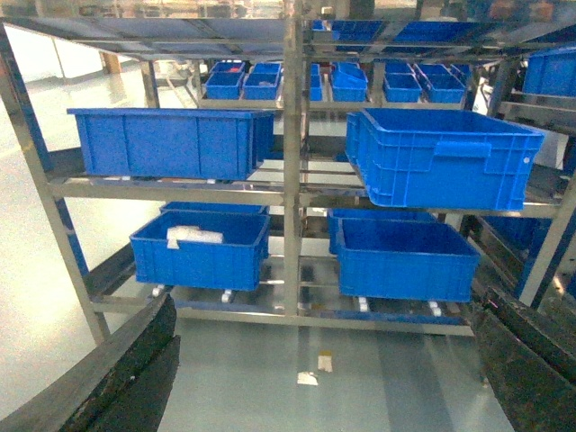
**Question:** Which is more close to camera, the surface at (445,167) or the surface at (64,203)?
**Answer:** the surface at (445,167)

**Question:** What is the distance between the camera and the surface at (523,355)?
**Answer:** 8 centimeters

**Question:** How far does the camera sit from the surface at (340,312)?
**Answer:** 113 centimeters

